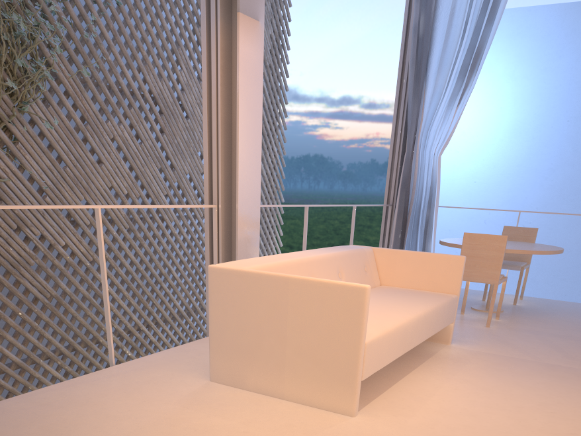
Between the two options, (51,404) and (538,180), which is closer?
(51,404)

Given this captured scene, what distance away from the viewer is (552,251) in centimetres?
275

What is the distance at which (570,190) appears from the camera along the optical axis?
899 cm

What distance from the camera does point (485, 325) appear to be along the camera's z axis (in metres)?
2.63

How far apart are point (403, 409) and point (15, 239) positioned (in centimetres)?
251

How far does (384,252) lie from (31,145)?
2078 mm

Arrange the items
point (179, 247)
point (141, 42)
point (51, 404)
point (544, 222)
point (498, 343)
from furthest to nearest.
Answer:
point (544, 222) → point (179, 247) → point (141, 42) → point (498, 343) → point (51, 404)

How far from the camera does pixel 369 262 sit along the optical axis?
7.61 ft

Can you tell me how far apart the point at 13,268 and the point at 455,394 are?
2.54 metres

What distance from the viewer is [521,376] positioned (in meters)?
1.83

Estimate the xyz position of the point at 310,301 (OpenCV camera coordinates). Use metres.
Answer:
(0.05, 0.20, 1.45)

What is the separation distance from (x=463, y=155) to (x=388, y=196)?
6369 mm

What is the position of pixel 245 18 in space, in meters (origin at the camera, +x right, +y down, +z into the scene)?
(-0.15, -0.60, 2.18)

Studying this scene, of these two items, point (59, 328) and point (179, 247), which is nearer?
point (59, 328)

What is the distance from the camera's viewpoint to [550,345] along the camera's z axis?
2301 millimetres

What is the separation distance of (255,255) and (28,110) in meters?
1.74

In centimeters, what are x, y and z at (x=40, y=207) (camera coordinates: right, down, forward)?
(-66, -2, 156)

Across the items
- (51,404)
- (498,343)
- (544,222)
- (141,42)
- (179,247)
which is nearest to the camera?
(51,404)

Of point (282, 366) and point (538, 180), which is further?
point (538, 180)

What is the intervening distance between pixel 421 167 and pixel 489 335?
61.2 inches

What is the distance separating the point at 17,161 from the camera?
187 inches

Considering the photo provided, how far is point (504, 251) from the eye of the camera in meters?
2.57

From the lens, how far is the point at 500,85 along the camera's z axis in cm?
957
